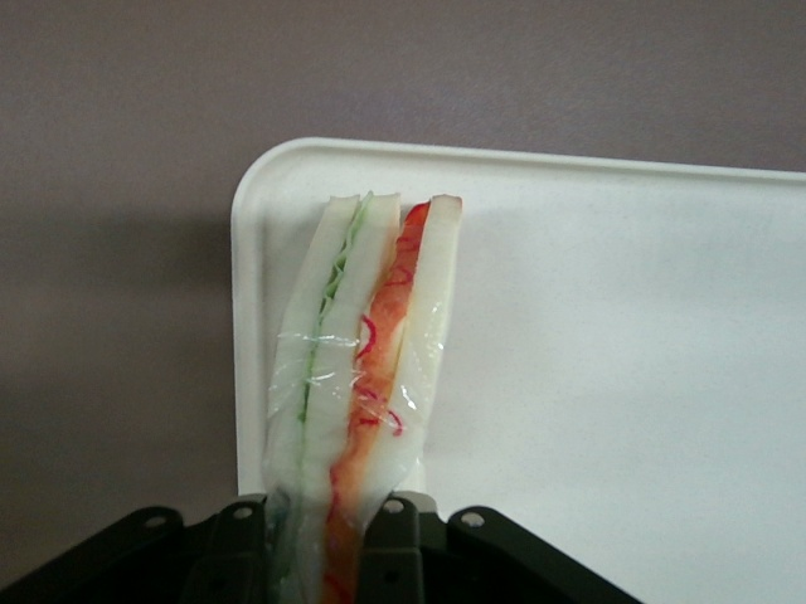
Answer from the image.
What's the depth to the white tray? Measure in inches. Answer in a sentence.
It's roughly 9.3 inches from the lens.

